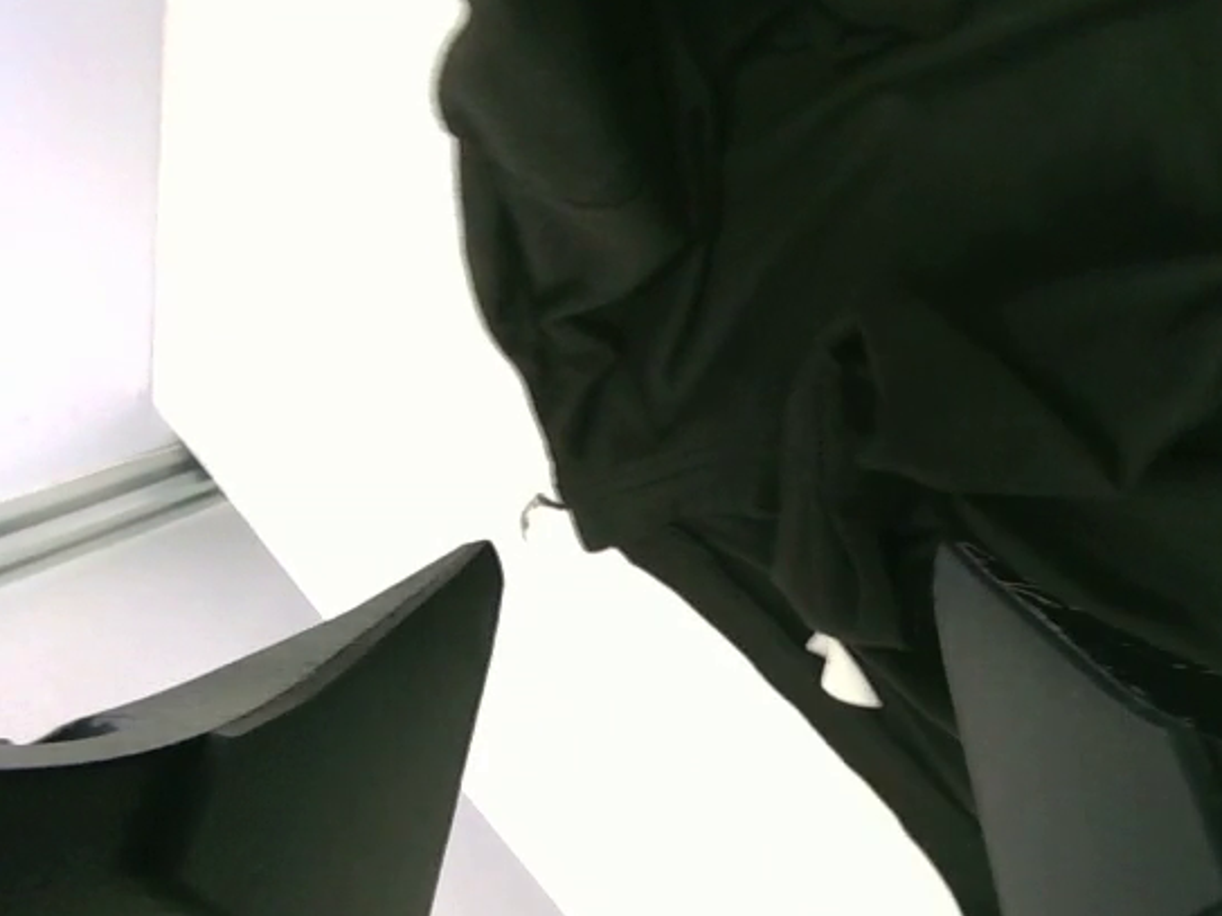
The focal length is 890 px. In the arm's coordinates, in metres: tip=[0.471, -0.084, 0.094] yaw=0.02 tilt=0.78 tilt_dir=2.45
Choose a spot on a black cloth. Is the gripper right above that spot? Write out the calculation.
Black cloth: at (910, 228)
Going straight down, the gripper lands at: (911, 435)
Error right in the image ~ -0.004 m
Error up in the image ~ 0.046 m
Image right, in the arm's axes = (cos(yaw), sin(yaw)) = (cos(0.02), sin(0.02)) = (1.000, 0.020)
Image up, in the arm's axes = (-sin(yaw), cos(yaw)) = (-0.020, 1.000)
Move = error right * image right + error up * image up = -0.004 * (1.000, 0.020) + 0.046 * (-0.020, 1.000) = (-0.005, 0.046) m
Target = tip + move = (0.471, -0.084) + (-0.005, 0.046) = (0.466, -0.038) m
Distance to move = sqrt((-0.005)**2 + 0.046**2) = 0.046 m
Lined up (within 0.02 m)? 0.046 >= 0.02, so no
